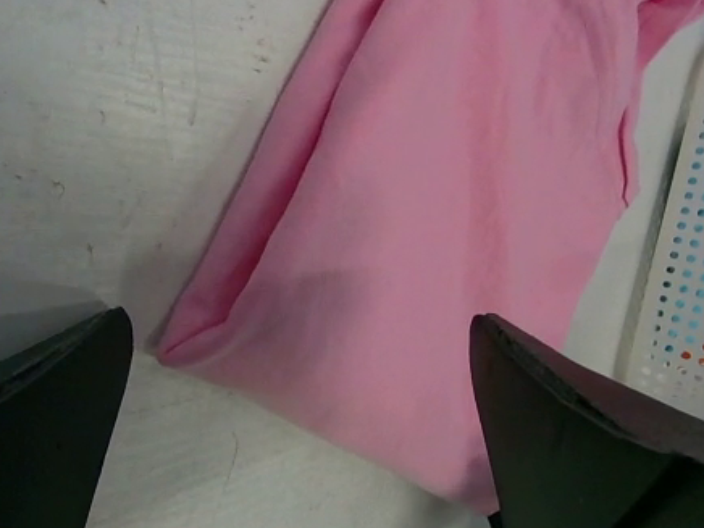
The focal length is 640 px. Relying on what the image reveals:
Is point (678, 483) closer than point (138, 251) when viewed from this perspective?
Yes

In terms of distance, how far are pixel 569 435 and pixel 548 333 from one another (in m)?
0.260

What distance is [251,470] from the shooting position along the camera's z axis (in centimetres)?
20.1

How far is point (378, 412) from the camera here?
0.220 metres

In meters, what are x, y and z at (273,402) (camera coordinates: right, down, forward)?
(-0.023, 0.041, 0.188)

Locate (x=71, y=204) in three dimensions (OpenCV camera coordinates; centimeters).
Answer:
(-6.1, -1.3, 13.4)

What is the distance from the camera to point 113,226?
143 millimetres

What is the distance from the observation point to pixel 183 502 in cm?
18.1

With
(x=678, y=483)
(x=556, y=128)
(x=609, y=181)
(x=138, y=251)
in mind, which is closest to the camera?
(x=678, y=483)

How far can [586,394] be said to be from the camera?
0.314 feet

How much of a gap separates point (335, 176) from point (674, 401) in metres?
0.396

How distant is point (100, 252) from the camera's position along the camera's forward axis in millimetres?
142

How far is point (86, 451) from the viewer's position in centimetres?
12.2

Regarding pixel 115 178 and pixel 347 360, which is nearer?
pixel 115 178

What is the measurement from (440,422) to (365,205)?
0.361 feet

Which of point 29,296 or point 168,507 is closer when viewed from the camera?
point 29,296

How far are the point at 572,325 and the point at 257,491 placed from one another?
265 millimetres

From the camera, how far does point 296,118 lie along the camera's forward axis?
0.568 feet

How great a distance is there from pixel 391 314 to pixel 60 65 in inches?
5.02

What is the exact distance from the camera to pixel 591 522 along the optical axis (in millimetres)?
84

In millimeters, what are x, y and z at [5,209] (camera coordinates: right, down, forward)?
(-69, -11, 123)

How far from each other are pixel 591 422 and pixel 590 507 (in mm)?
11

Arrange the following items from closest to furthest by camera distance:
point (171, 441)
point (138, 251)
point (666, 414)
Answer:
1. point (666, 414)
2. point (138, 251)
3. point (171, 441)
